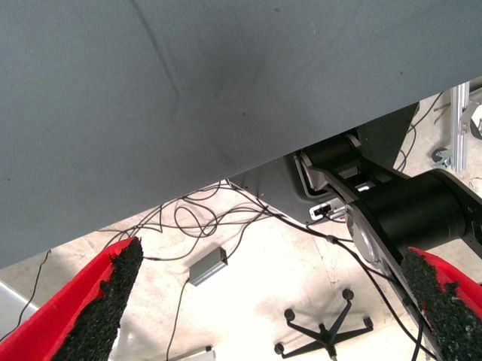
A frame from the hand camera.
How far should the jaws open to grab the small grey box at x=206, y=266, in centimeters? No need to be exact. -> About 10 cm.
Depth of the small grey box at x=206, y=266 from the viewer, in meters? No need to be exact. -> The depth is 1.45 m.
